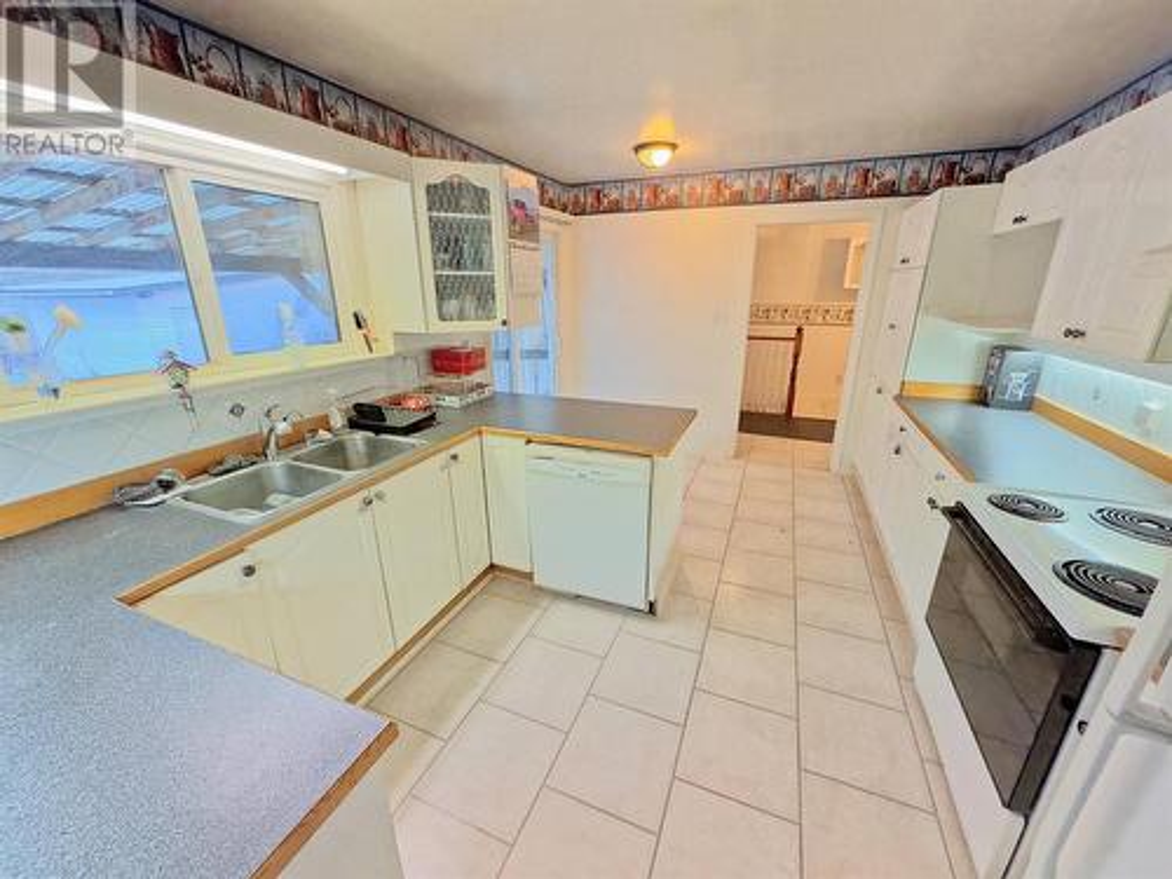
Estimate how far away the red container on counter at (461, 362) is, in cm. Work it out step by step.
Opposite edges: (428, 360), (487, 360)
Physical size ≈ 33.7 cm
Size in the image = 487 − 428 = 59 px
Focal length ≈ 480 px
Distance = focal length × physical size / size in the image = 480 × 33.7 / 59 = 274.2 cm
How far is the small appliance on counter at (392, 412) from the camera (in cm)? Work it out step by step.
Opposite edges: (348, 424), (434, 408)
Physical size ≈ 39.7 cm
Size in the image = √((434 − 348)² + (424 − 408)²) = 87 px
Distance = focal length × physical size / size in the image = 480 × 39.7 / 87 = 219.0 cm
